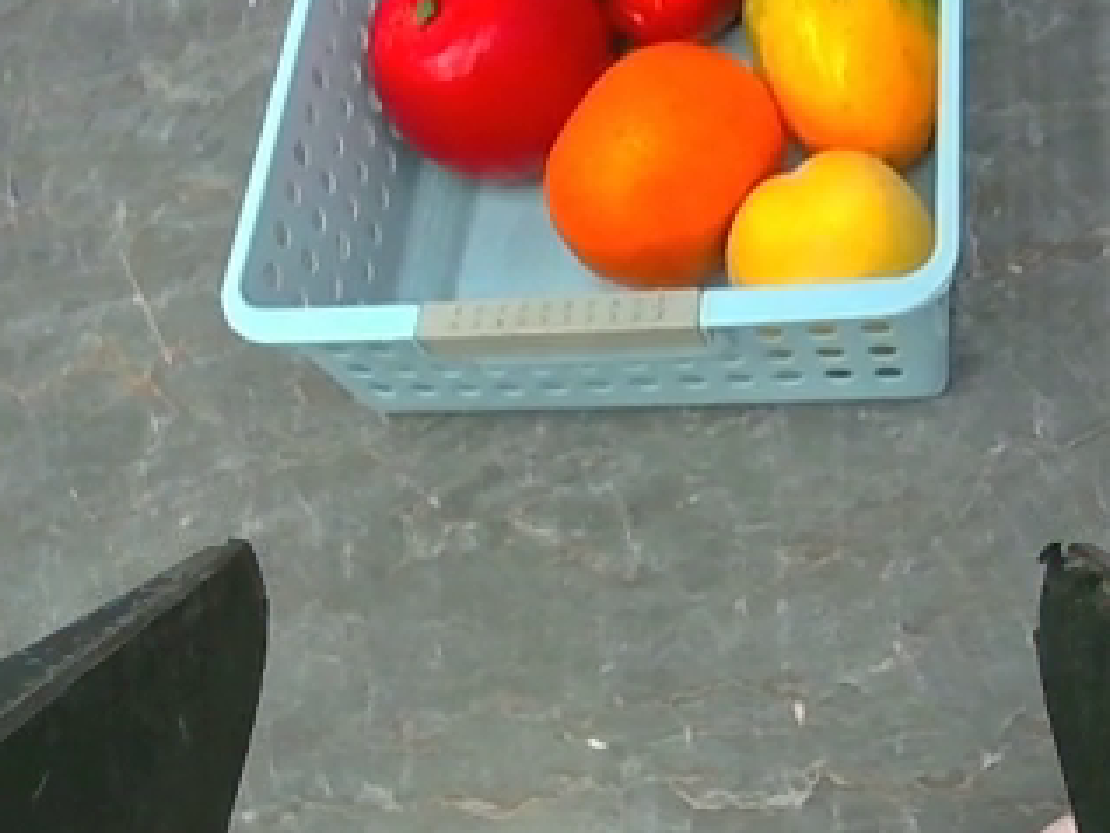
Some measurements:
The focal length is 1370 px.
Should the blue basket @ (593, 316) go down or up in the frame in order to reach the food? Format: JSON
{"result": "up"}
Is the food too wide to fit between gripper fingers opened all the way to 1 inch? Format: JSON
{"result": true}
